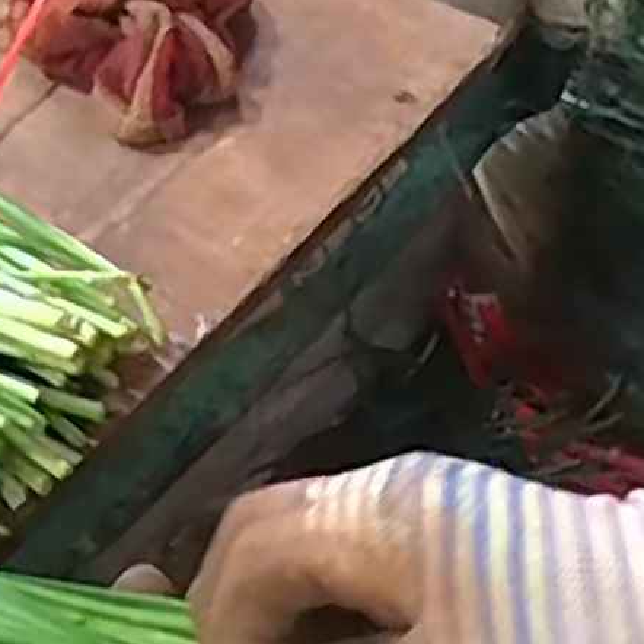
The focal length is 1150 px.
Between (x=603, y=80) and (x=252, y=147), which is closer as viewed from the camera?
(x=252, y=147)

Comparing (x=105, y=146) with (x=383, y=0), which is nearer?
(x=105, y=146)

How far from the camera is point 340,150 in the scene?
50.4cm

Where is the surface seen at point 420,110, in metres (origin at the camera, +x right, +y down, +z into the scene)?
(0.043, -0.094, 0.516)

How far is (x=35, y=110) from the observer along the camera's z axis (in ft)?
1.714

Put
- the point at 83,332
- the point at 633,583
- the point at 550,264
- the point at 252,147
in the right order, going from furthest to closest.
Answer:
the point at 550,264 > the point at 252,147 > the point at 83,332 > the point at 633,583

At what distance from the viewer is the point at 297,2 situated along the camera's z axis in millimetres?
568

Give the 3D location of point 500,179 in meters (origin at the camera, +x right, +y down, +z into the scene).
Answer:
(0.130, -0.104, 0.857)

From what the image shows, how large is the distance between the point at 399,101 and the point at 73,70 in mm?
149

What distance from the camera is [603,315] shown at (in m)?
0.836

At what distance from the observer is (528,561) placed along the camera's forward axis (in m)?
0.271

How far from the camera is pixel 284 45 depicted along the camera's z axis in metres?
0.546

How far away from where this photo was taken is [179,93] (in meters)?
0.504

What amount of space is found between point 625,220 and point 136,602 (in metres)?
0.512

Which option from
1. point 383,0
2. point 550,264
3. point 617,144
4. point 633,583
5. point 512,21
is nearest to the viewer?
point 633,583

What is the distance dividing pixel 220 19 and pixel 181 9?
0.068 ft

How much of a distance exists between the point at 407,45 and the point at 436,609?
1.113ft

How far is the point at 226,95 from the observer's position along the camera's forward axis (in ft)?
1.662

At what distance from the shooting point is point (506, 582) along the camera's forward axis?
268 mm

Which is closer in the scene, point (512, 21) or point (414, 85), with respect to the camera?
point (414, 85)

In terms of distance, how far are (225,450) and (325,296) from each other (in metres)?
0.160

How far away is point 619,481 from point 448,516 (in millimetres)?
595

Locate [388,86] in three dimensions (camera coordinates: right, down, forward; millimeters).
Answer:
(30, -107, 530)
